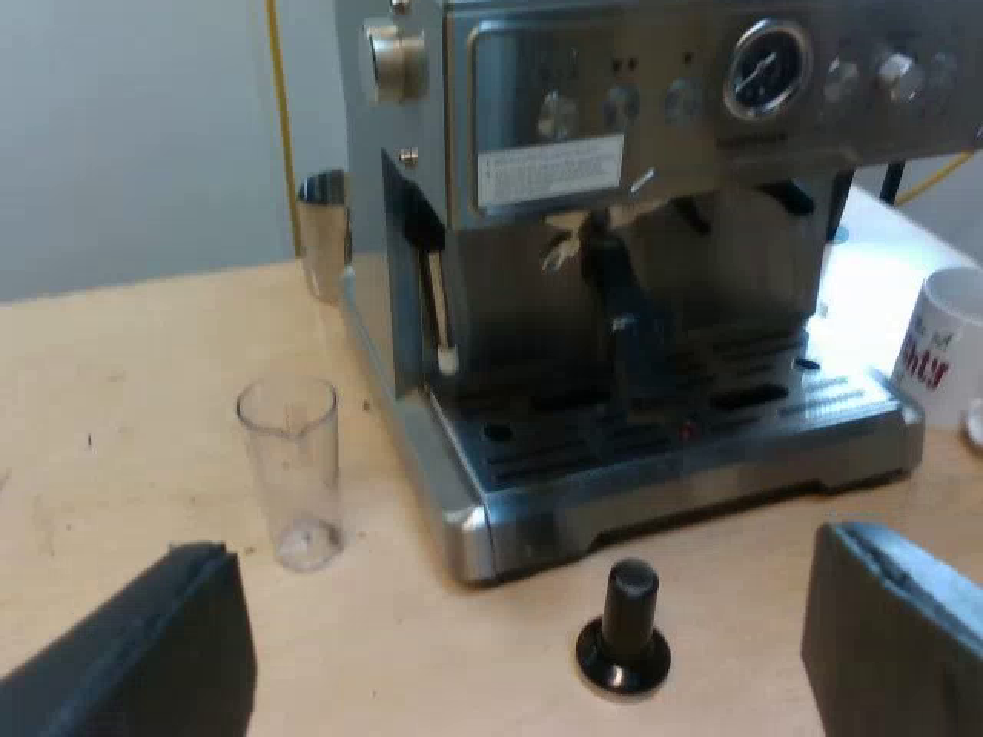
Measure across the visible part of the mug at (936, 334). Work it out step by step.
Real size ≈ 11.0 cm
Endpoints: (936, 271), (936, 427)
Size in the image = 427 − 271 = 156 px
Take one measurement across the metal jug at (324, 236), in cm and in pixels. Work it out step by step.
Real size ≈ 10.5 cm
Endpoints: (319, 172), (330, 302)
Size in the image = √((330 − 319)² + (302 − 172)²) = 130 px
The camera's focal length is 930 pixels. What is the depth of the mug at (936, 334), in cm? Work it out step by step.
Distance = focal length × real size / size in the image = 930 × 11.0 / 156 = 65.6 cm
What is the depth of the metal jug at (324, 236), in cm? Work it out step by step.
Distance = focal length × real size / size in the image = 930 × 10.5 / 130 = 75.1 cm
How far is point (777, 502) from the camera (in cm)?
59.8
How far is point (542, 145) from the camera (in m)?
0.403
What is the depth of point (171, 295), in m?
0.780
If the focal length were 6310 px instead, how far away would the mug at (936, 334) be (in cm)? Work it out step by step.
Distance = focal length × real size / size in the image = 6310 × 11.0 / 156 = 444.9 cm
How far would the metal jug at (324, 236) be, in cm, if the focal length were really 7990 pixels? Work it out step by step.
Distance = focal length × real size / size in the image = 7990 × 10.5 / 130 = 645.3 cm
